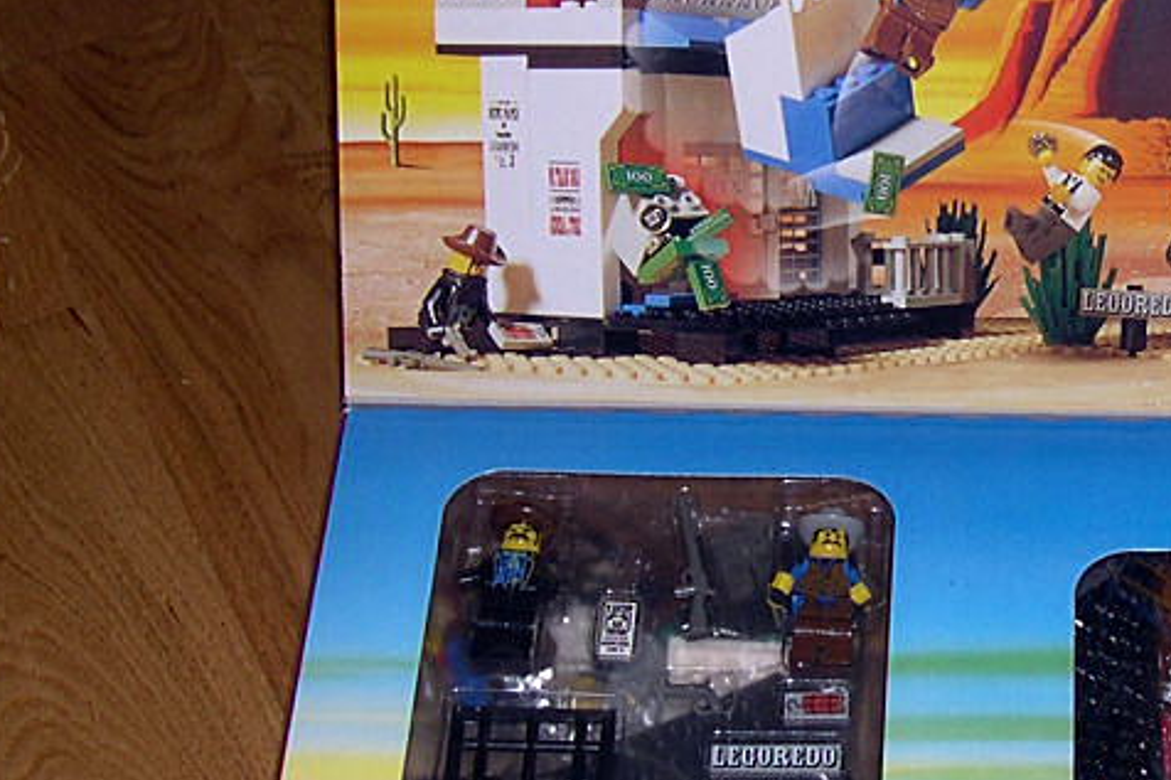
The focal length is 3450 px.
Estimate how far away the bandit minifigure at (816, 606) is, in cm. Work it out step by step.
Endpoints: (806, 530), (847, 674)
Real size ≈ 3.9 cm
Size in pixels = √((847 − 806)² + (674 − 530)²) = 150 px
Distance from the camera = focal length × real size ÷ size in pixels = 3450 × 3.9 ÷ 150 = 89.7 cm
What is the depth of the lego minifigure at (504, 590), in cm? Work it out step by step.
Endpoints: (528, 508), (494, 673)
Real size ≈ 4.4 cm
Size in pixels = √((528 − 494)² + (673 − 508)²) = 168 px
Distance from the camera = focal length × real size ÷ size in pixels = 3450 × 4.4 ÷ 168 = 90.4 cm
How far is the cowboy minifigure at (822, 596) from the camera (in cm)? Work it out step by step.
Endpoints: (808, 527), (848, 674)
Real size ≈ 4.0 cm
Size in pixels = √((848 − 808)² + (674 − 527)²) = 152 px
Distance from the camera = focal length × real size ÷ size in pixels = 3450 × 4.0 ÷ 152 = 90.8 cm
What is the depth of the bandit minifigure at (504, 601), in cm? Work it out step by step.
Endpoints: (527, 508), (494, 673)
Real size ≈ 4.4 cm
Size in pixels = √((527 − 494)² + (673 − 508)²) = 168 px
Distance from the camera = focal length × real size ÷ size in pixels = 3450 × 4.4 ÷ 168 = 90.4 cm
